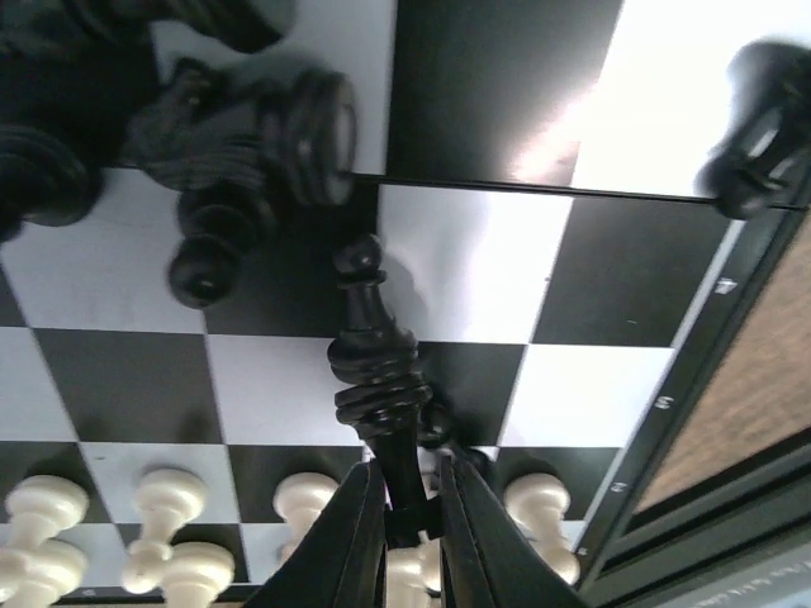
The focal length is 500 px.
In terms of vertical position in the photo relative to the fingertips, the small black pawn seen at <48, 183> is further up.
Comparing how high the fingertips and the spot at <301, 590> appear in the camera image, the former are higher.
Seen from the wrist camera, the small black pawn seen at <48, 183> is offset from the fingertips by 50 mm left.
